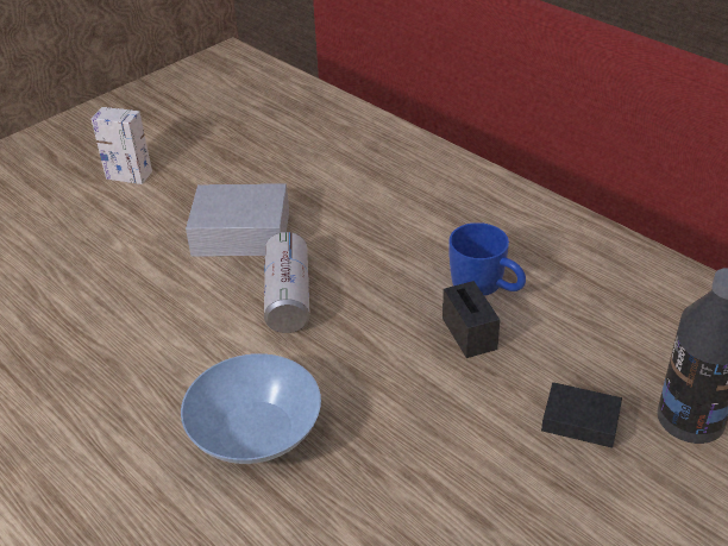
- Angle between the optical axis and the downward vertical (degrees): 49
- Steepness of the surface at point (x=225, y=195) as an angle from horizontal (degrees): 0
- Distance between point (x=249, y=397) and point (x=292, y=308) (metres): 0.120
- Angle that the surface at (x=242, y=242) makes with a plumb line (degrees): 0
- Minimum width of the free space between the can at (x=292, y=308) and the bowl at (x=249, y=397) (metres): 0.076
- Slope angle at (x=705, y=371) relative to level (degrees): 90
